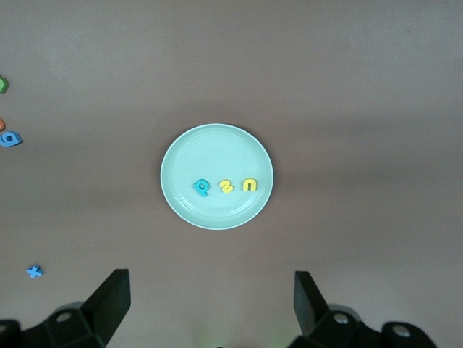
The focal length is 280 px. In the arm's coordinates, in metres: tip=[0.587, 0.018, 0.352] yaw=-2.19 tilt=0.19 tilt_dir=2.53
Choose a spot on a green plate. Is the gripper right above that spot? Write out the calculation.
Green plate: pixel (218, 148)
Spot straight below the gripper: (224, 149)
Error right in the picture ≈ -0.012 m
Error up in the picture ≈ 0.001 m
Picture right, in the arm's axes = (cos(yaw), sin(yaw)) = (cos(-2.19), sin(-2.19)) = (-0.580, -0.814)
Picture up, in the arm's axes = (-sin(yaw), cos(yaw)) = (0.814, -0.580)
Move = error right * picture right + error up * picture up = -0.012 * (-0.580, -0.814) + 0.001 * (0.814, -0.580) = (0.008, 0.009) m
Goal = tip + move = (0.587, 0.018) + (0.008, 0.009) = (0.595, 0.027) m
Length of the move = sqrt(0.008^2 + 0.009^2) = 0.012 m
Lined up (within 0.02 m)? 0.012 < 0.02, so yes
